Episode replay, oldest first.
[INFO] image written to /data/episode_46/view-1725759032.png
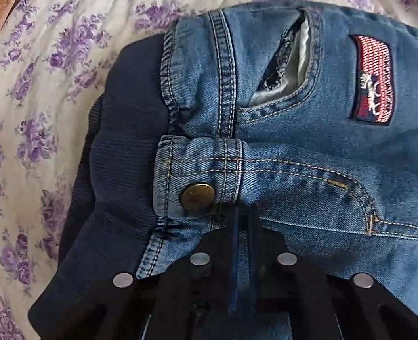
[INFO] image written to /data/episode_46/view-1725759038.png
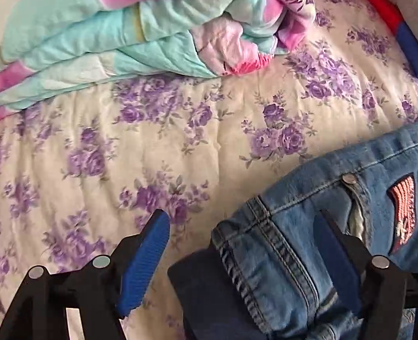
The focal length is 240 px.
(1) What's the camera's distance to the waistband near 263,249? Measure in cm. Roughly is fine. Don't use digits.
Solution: Thirteen centimetres
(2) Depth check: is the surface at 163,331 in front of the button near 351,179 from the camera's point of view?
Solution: No
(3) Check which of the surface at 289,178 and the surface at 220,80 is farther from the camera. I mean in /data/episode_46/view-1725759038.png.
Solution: The surface at 220,80
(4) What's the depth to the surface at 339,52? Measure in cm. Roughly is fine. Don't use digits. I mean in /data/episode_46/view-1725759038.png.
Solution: Twenty centimetres
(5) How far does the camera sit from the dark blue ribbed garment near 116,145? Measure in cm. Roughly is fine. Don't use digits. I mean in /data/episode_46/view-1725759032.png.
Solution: Twelve centimetres
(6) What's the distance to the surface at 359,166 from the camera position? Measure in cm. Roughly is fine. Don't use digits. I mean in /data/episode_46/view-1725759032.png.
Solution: Eleven centimetres
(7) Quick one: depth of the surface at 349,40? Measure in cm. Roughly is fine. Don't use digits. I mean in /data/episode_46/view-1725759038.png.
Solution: Twenty centimetres
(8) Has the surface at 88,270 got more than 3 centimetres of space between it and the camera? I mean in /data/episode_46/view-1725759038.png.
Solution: Yes
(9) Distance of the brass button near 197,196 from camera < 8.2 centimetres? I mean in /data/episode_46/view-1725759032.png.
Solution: No
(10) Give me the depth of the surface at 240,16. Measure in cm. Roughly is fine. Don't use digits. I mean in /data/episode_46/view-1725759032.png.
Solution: Twelve centimetres
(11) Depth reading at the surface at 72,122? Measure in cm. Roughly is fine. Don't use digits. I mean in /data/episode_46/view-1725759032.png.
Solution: Seventeen centimetres
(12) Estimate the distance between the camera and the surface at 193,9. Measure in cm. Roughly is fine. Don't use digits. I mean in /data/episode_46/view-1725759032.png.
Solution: Eighteen centimetres
